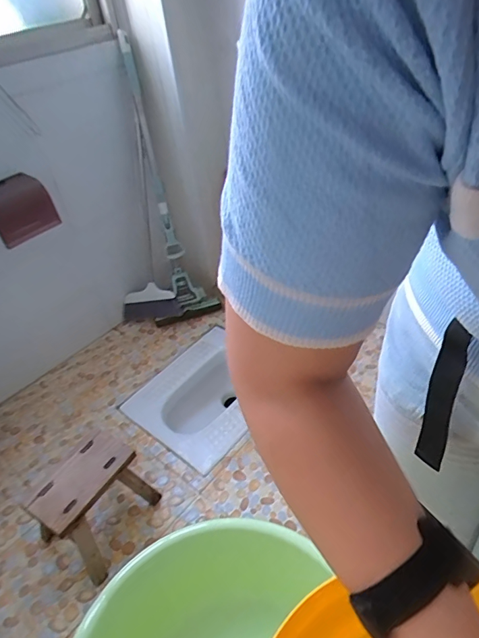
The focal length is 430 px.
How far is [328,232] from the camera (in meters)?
0.190

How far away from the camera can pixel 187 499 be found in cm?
121.1

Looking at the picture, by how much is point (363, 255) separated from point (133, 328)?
67.22 inches

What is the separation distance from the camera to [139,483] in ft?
3.717

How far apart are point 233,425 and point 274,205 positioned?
1273 mm

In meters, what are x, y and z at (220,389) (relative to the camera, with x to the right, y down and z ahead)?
(-0.072, 0.273, 1.668)

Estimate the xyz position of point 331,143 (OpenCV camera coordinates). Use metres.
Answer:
(0.036, -0.068, 0.167)

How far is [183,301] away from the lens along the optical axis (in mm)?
1814

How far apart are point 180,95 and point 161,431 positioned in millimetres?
1090

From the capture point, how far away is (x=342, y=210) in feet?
0.598

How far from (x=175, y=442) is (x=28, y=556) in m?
0.485

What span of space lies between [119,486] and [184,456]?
0.676ft

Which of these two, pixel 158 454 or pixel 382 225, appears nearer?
pixel 382 225

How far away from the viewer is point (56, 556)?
1089 millimetres

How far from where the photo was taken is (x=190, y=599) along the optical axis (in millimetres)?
931

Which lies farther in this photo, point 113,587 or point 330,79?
point 113,587

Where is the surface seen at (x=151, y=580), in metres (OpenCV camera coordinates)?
(-0.181, 0.538, 0.887)

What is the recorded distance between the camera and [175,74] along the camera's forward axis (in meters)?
1.321

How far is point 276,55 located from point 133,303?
170.6cm

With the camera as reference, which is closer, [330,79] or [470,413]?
[330,79]

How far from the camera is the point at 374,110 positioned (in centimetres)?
15.7

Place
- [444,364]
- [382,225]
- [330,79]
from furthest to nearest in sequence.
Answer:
[444,364], [382,225], [330,79]

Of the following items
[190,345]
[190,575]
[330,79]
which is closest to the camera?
[330,79]
